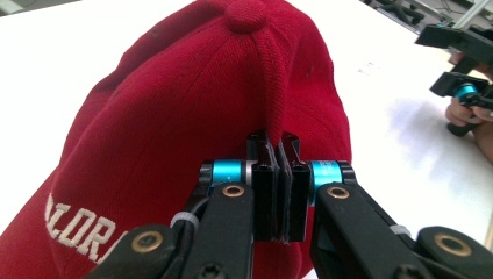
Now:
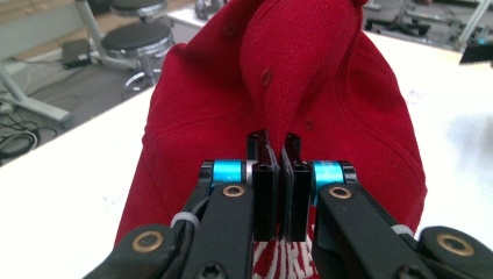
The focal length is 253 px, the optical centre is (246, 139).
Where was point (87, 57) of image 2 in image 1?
out of view
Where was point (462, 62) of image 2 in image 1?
[417, 42]
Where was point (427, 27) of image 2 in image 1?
[421, 16]
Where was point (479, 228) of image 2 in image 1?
[375, 187]
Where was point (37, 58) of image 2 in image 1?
out of view
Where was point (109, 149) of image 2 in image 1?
[48, 47]
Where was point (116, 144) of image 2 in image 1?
[57, 44]
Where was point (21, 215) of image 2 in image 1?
out of view
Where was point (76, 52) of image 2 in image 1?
out of view
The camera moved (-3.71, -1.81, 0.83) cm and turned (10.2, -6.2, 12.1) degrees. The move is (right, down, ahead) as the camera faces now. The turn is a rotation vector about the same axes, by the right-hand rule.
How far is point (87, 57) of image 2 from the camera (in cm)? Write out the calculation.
In image 1: out of view, so can't triangulate
Depth: about 181.3 cm
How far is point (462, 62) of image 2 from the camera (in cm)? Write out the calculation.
In image 1: (417, 42)
Lens distortion: small
With the camera's turn undone = (417, 42) rotated by (-10.2, 6.2, -12.1) degrees = (426, 49)
Disparity in x = 426 - 462 = -36 px
Pixels from centre = 426 - 246 = 180 px
Depth = (focal length * move right - pixels from centre * move ahead) / disparity = (253 * (-3.71) - 180 * 0.83) / (-36) = (-938.63 - 149.4) / (-36) = -1088.03 / (-36) = 30.2 cm
